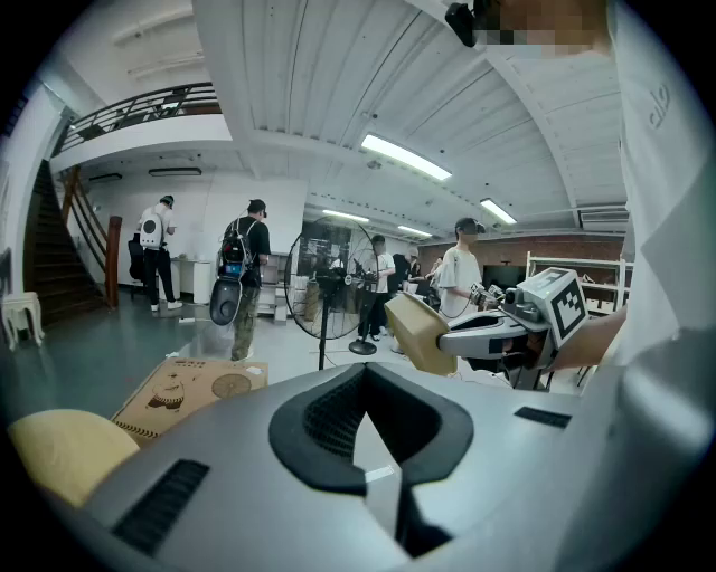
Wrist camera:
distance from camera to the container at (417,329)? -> 0.21 meters
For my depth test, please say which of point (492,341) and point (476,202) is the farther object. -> Point (476,202)
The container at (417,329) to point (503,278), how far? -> 5.05 meters
